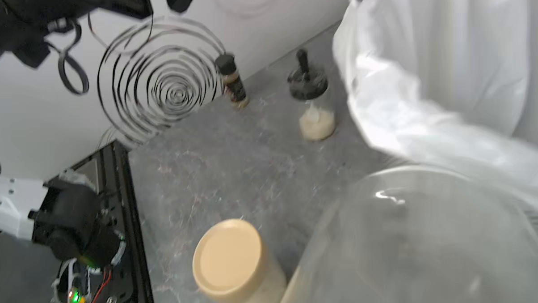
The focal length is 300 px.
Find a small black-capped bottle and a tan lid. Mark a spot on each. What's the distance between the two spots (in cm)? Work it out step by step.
Small black-capped bottle: pixel (234, 89), depth ≈ 62.8 cm
Tan lid: pixel (229, 262), depth ≈ 31.8 cm
Difference in the image plane ≈ 24.5 cm
Depth difference = 62.8 − 31.8 = 31.0 cm
Straight-line distance = √(difference in the image plane² + depth difference²) = √(24.5² + 31.0²) = 39.5 cm
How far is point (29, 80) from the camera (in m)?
0.600
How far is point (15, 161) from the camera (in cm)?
67.6
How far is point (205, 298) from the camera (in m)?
0.422
